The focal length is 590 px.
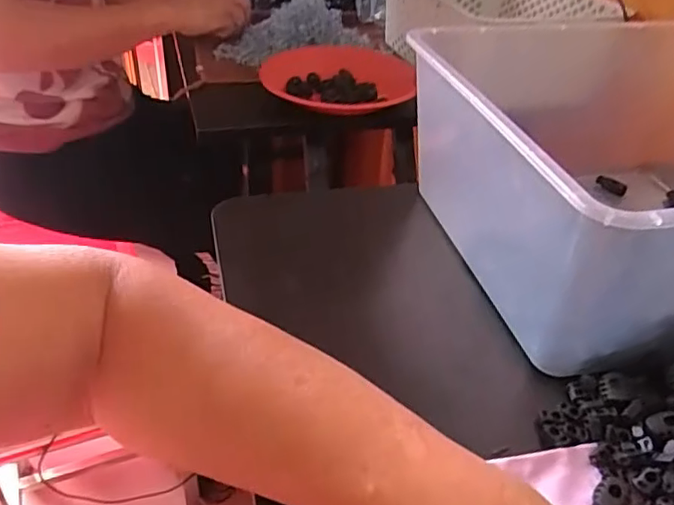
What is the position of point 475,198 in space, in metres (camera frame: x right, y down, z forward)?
(0.112, -0.044, 0.490)

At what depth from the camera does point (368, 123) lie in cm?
72.6

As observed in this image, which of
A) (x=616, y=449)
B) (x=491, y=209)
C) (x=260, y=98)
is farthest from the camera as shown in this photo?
(x=260, y=98)

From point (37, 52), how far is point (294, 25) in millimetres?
347

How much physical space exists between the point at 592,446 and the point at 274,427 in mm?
203

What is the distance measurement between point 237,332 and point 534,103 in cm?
56.6

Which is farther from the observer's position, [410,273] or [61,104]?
[61,104]

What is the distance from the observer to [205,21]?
0.835m

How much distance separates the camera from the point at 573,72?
0.663 m

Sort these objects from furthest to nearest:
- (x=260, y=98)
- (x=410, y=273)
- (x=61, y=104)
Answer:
(x=61, y=104), (x=260, y=98), (x=410, y=273)

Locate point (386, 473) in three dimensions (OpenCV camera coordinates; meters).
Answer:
(0.019, 0.086, 0.233)

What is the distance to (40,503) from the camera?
3.341ft

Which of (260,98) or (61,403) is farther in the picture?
(260,98)

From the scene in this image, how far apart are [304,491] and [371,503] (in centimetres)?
3.5

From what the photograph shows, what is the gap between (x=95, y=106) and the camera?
94.9 cm

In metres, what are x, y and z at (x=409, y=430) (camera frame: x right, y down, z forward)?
(0.030, 0.074, 0.248)

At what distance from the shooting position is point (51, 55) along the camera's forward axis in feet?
2.562

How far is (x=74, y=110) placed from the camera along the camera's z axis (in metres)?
0.908

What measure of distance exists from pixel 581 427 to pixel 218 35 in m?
0.732

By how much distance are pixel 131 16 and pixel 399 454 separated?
74.8cm

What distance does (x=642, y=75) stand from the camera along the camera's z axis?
2.015ft

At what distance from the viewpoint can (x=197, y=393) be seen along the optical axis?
0.814ft

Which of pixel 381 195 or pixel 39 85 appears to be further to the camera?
pixel 39 85
